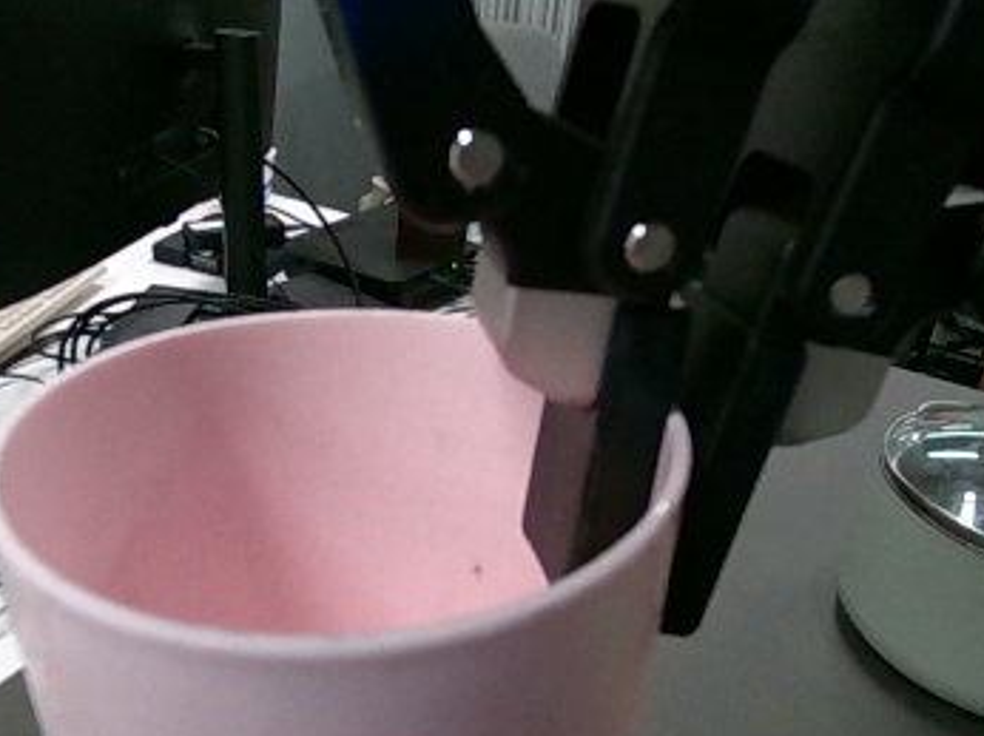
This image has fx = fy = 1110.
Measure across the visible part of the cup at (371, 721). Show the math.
True size ≈ 5.4 cm
Endpoints: (41, 721), (638, 721)
Apparent size = 638 − 41 = 597 px
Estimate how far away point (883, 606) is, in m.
0.78
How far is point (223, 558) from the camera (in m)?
0.14
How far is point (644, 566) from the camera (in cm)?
9.3
